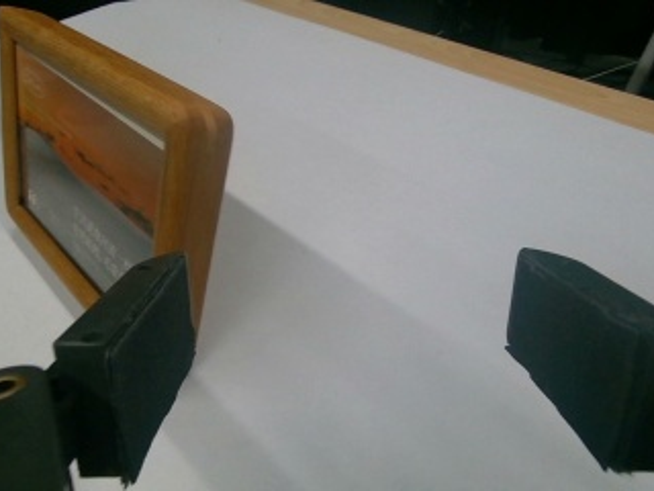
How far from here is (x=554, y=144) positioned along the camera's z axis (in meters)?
0.325

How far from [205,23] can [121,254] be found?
400mm

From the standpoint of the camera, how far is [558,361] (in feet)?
0.265

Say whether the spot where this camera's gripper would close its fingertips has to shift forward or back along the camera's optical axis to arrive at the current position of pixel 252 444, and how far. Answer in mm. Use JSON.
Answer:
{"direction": "forward", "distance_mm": 68}

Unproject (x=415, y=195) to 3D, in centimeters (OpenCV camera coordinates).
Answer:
(5.7, -3.2, 28.7)

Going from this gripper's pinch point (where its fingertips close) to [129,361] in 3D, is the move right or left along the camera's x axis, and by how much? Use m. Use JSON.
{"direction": "left", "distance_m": 0.034}

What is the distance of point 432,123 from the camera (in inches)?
13.63

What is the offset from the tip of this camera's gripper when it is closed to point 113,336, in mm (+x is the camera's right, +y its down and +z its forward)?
(-35, 6, -51)

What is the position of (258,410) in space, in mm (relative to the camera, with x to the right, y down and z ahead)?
(-30, 71, 191)

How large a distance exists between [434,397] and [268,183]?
6.77 inches

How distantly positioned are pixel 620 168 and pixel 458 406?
0.712 feet

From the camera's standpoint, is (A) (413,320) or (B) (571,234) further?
(B) (571,234)

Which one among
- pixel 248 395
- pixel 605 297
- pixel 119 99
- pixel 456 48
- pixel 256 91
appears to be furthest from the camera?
pixel 456 48

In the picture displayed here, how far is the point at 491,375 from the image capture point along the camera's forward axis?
0.202 m

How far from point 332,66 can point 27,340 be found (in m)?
0.332

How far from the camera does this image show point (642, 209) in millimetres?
276

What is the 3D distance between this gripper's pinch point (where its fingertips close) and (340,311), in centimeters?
11.7

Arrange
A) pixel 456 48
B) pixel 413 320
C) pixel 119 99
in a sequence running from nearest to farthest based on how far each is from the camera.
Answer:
pixel 119 99
pixel 413 320
pixel 456 48

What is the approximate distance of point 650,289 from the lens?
0.234m

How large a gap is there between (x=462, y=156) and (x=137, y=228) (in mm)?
226

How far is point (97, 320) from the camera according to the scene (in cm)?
6.6

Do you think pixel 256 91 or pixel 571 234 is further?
pixel 256 91

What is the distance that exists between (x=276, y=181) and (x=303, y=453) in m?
0.177

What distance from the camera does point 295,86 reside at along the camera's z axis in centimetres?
38.9

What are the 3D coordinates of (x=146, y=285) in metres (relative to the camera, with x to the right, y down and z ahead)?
(-0.032, 0.007, 0.076)

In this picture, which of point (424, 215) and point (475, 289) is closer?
point (475, 289)

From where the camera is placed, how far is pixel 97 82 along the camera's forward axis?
178 mm
